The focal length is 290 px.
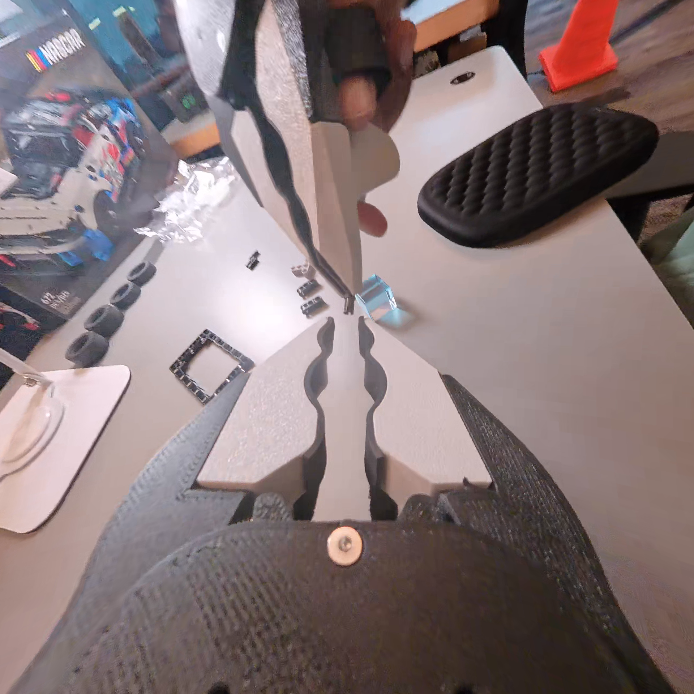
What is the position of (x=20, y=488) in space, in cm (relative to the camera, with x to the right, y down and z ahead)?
(-32.6, 14.1, 29.0)

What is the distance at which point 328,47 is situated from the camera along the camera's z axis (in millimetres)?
102

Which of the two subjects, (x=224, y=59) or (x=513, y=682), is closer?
(x=513, y=682)

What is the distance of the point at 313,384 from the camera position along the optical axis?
10.0 centimetres

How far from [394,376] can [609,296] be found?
0.19 meters

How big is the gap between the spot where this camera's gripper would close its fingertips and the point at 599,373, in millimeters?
149

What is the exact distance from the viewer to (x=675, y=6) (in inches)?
63.43

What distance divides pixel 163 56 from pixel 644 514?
125.6 cm

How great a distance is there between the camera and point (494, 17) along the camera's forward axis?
49.4cm

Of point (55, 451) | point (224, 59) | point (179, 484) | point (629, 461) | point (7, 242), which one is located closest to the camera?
point (179, 484)

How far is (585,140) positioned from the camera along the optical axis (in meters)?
0.24

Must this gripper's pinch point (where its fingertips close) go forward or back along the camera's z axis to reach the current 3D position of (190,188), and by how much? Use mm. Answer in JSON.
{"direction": "forward", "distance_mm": 378}

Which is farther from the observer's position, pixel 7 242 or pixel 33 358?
pixel 33 358

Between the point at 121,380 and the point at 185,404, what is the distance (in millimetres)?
117

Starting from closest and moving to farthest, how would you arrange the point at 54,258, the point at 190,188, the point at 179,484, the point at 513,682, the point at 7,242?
the point at 513,682 → the point at 179,484 → the point at 7,242 → the point at 54,258 → the point at 190,188

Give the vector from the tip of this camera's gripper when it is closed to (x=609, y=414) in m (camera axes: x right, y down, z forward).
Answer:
(0.141, 0.051, 0.003)

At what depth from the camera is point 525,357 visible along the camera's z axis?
7.38 inches

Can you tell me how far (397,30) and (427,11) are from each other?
52.0 centimetres

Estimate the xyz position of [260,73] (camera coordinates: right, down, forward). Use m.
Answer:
(-0.033, -0.106, 0.113)

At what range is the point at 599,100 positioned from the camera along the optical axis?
1.42 m

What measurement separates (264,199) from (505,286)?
180 millimetres

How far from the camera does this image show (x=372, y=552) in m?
0.05

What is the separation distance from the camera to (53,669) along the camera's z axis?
0.133 ft

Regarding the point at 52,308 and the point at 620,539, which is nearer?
the point at 620,539

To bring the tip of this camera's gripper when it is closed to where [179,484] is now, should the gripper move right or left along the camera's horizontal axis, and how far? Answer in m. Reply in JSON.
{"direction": "left", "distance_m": 0.036}

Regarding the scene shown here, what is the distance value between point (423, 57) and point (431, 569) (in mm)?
720

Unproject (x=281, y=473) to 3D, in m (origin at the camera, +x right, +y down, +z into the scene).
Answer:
(-0.015, 0.029, 0.066)
